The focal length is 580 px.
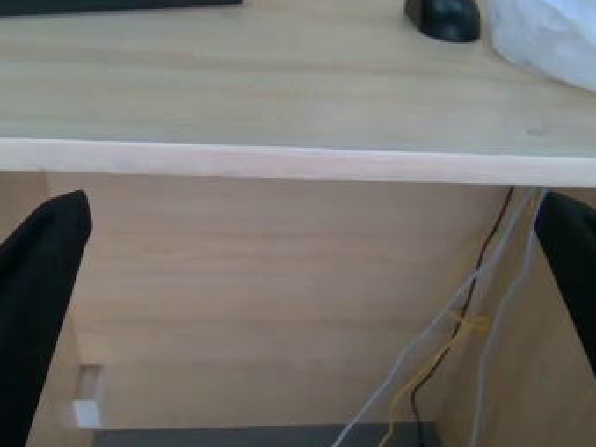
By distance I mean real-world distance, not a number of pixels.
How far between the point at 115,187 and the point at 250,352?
429 mm

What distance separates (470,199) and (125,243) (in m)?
0.545

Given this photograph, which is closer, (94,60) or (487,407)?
(94,60)

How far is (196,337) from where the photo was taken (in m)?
1.036

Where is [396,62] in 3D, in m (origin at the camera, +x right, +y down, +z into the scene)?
(0.069, -0.115, 0.414)

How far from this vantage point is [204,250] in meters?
0.915

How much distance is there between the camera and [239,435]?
1.178 metres

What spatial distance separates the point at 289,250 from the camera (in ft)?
3.075

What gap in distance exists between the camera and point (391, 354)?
3.674 feet

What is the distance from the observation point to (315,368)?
44.24 inches

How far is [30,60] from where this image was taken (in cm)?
35.1

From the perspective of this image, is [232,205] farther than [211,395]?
No

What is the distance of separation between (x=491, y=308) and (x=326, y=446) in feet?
1.480

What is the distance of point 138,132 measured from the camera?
0.297m

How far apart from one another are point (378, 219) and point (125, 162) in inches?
26.05

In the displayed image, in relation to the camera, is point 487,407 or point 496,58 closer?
point 496,58

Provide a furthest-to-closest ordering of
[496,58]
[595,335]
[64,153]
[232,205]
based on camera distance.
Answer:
[232,205] → [496,58] → [64,153] → [595,335]

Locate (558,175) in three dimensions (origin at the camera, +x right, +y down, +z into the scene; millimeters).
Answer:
(148, -28, 334)

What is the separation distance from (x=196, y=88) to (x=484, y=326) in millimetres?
840

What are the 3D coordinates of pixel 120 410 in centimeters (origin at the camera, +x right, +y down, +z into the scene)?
(-36.5, 38.3, 114.9)

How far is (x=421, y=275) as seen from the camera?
1.003 metres

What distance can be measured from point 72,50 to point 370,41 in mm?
218

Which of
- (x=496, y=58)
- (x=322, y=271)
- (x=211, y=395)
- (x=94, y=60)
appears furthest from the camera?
(x=211, y=395)
